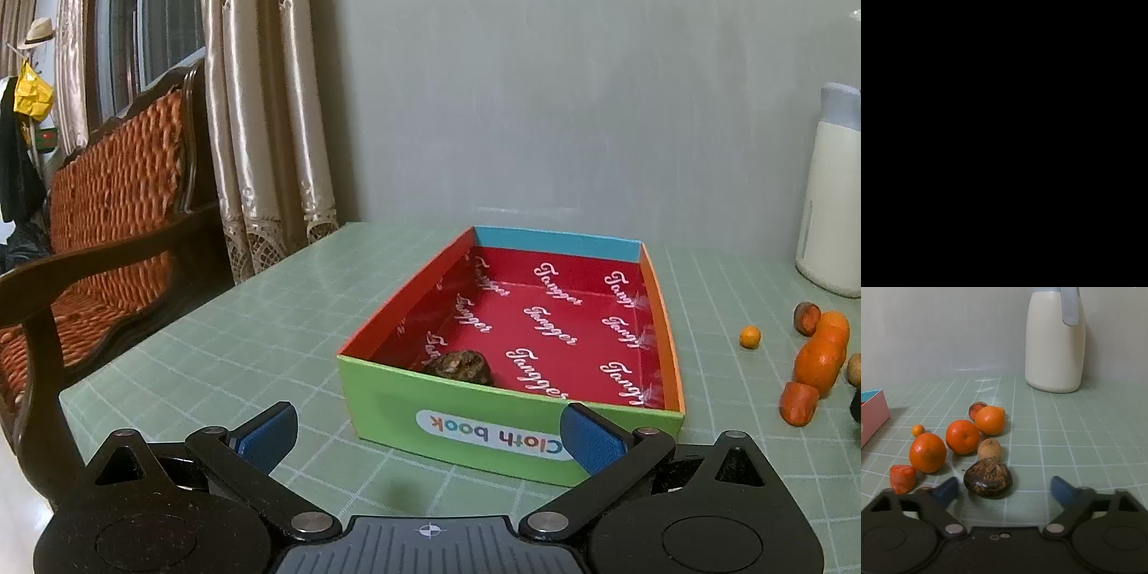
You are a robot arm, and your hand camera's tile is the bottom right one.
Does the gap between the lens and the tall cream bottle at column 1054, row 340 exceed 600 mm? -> no
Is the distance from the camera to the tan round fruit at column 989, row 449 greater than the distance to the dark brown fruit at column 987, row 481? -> yes
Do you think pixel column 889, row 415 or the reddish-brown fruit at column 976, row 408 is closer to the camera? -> the reddish-brown fruit at column 976, row 408
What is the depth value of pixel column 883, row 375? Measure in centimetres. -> around 48.6 cm
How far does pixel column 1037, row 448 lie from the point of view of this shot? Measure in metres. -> around 0.204 m
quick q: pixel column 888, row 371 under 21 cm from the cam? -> no
